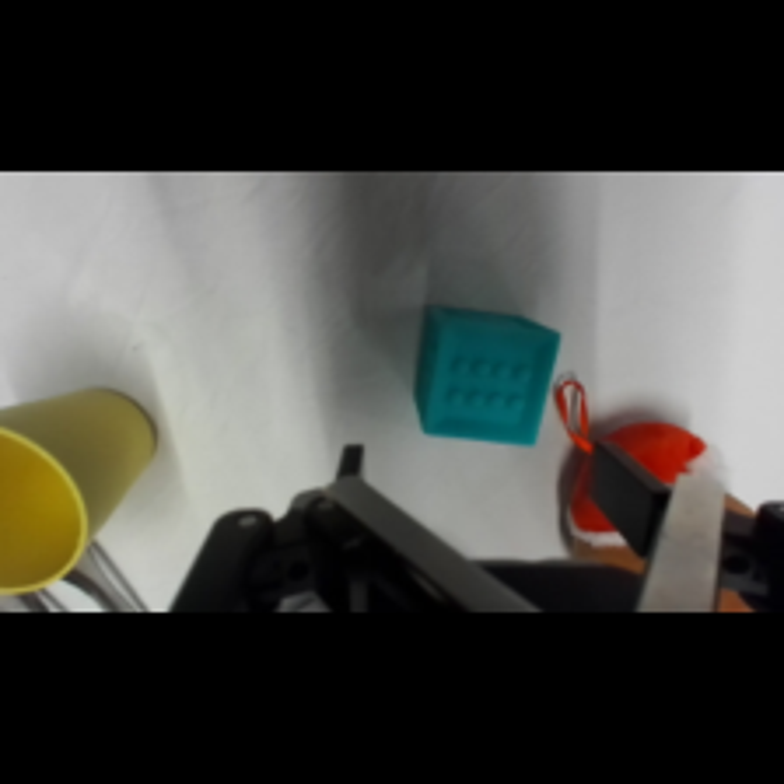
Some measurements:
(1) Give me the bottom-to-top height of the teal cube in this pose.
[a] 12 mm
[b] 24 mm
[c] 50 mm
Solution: c
